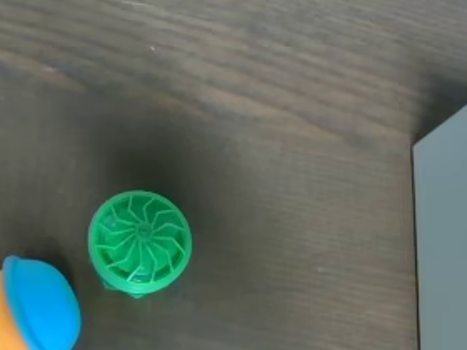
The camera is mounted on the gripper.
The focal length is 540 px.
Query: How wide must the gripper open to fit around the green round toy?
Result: Something like 5.1 cm.
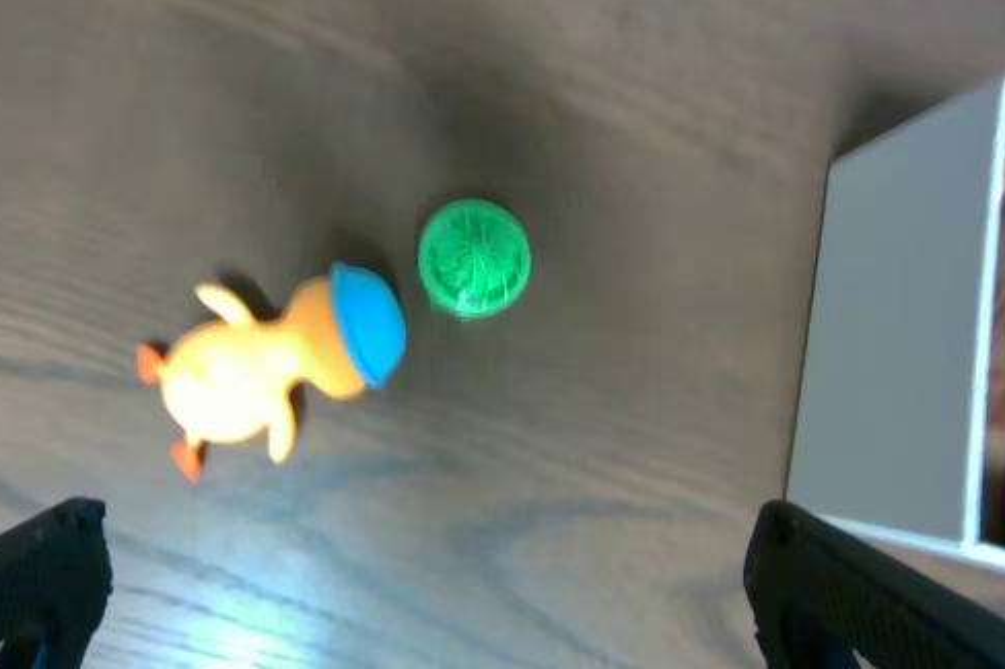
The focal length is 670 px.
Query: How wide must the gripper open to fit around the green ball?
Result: Something like 5.1 cm.
